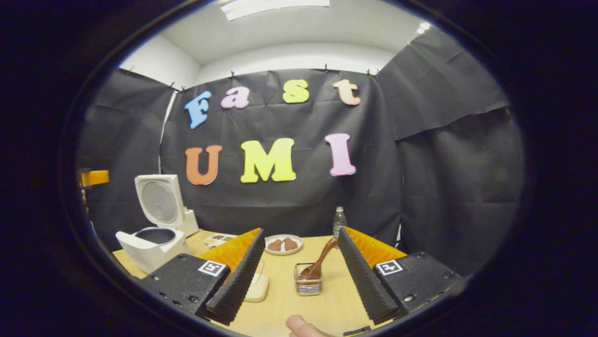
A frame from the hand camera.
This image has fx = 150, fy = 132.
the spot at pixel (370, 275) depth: 6.4 centimeters
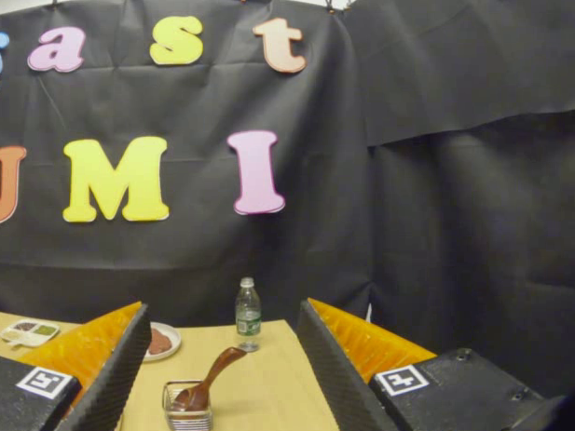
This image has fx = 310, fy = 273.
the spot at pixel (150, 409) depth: 42.3 centimeters
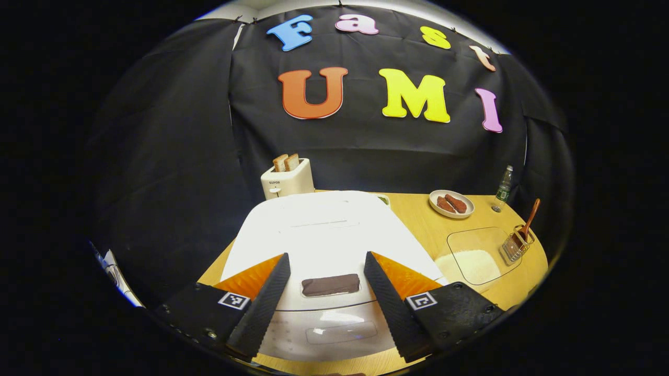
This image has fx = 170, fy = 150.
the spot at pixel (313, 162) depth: 68.9 centimeters
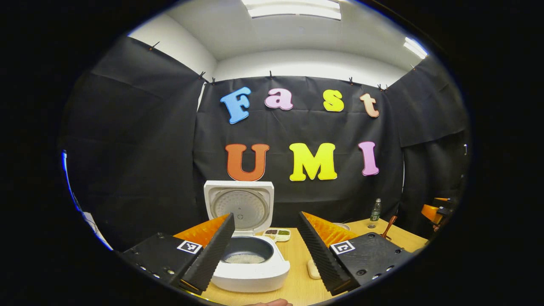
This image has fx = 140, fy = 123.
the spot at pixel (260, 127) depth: 92.4 centimeters
